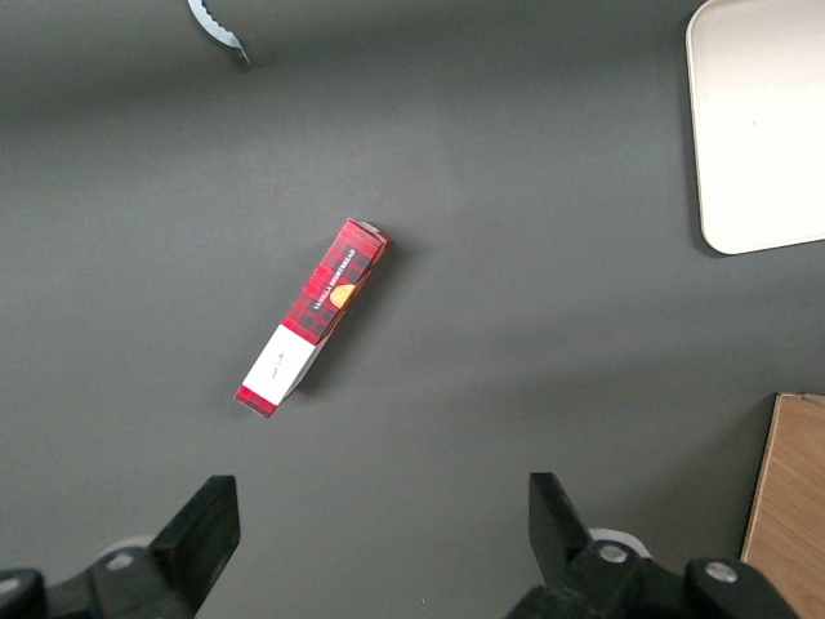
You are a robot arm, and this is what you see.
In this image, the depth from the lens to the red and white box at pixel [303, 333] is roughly 461 millimeters.
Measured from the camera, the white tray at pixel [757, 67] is 502 millimeters away.
